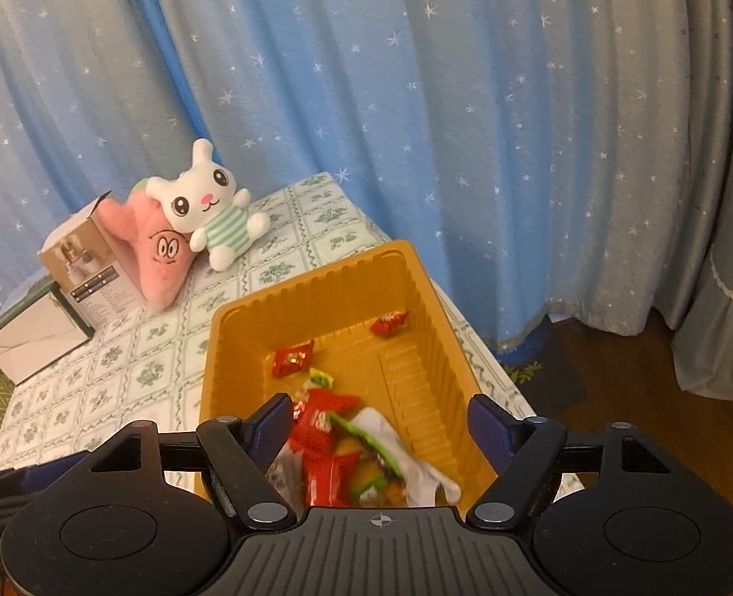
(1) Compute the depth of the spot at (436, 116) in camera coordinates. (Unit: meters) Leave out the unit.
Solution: 0.713
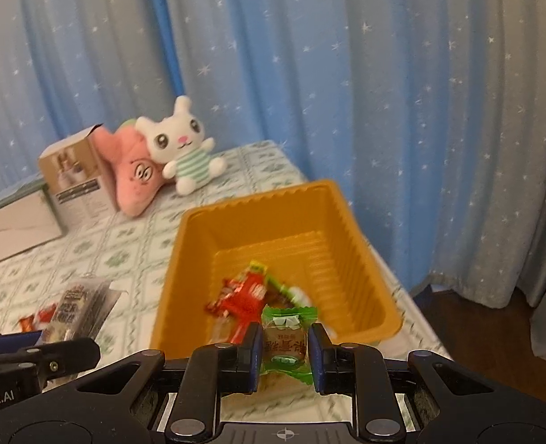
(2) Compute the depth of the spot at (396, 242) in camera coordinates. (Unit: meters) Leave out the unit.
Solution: 1.010
